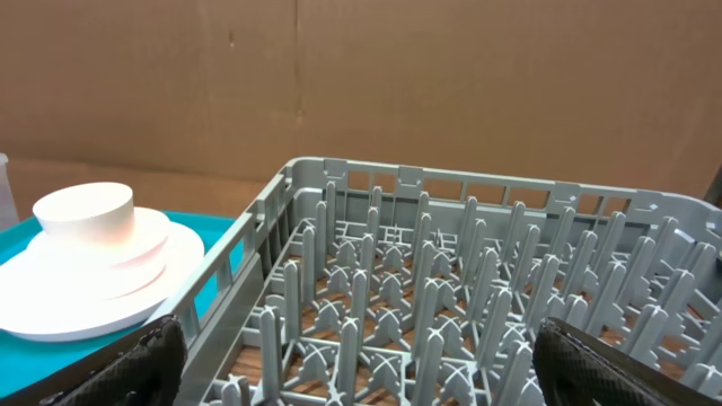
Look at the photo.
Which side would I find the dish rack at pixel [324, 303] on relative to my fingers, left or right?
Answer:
Left
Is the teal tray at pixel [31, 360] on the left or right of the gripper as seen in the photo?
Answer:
Left
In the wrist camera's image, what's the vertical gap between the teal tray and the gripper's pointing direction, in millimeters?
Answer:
Down 163 mm
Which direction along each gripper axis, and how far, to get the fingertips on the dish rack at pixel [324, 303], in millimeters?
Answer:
Left 31 mm, down 150 mm, forward 191 mm
